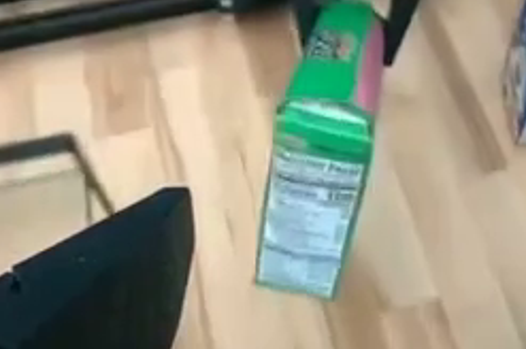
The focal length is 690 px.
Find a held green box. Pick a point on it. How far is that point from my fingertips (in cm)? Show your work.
Where the fingertips would meet: at (393, 215), depth ~ 11.0 cm
Held green box: at (324, 156), depth ~ 26.5 cm
Forward = object depth - fingertip depth = 26.5 - 11.0 = 15.5 cm
Right of the fingertips ~ -1.2 cm
Down from the fingertips ~ 0.4 cm
Straight-line distance = sqrt(forward**2 + right**2 + down**2) = sqrt(15.5**2 + (-1.2)**2 + 0.4**2) = 15.6 cm
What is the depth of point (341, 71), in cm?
26.5
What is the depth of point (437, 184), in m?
0.523
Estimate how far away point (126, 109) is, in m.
0.556
